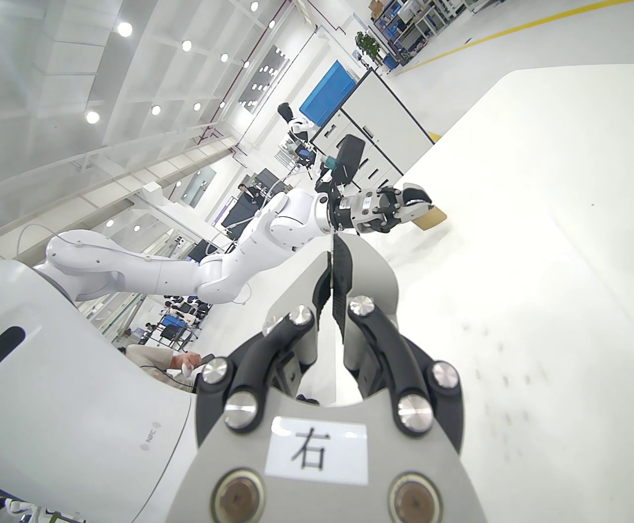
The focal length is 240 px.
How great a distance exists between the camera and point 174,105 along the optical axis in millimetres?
4328

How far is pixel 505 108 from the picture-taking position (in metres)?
0.423

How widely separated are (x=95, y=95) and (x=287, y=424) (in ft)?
15.235

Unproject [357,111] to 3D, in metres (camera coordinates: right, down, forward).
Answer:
(0.263, -1.101, 1.917)

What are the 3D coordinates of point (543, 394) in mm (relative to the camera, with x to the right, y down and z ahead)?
(169, 116, 171)

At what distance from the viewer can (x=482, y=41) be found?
8.982ft

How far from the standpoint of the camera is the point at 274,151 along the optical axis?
18.949 ft

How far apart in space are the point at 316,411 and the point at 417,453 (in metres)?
0.026

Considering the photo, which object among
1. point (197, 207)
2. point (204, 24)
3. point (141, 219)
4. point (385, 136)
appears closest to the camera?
point (385, 136)

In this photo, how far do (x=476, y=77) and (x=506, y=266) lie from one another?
302.1 centimetres

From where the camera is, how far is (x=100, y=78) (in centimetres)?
274.8

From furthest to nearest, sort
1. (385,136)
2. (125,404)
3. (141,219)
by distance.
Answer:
(141,219) → (385,136) → (125,404)

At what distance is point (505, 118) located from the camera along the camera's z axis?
40.8 centimetres

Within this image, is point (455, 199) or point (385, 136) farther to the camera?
point (385, 136)

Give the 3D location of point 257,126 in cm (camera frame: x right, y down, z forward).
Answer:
(-162.9, -288.5, 560.8)

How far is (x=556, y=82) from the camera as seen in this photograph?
1.144ft

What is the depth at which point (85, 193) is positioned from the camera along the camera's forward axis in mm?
3498

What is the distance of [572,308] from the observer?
0.189m

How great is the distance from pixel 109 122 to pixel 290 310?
16.431 feet

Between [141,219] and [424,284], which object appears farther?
[141,219]

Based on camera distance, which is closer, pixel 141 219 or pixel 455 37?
pixel 455 37

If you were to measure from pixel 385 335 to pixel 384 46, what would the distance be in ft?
21.266

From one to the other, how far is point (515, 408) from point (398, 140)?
7.212 ft
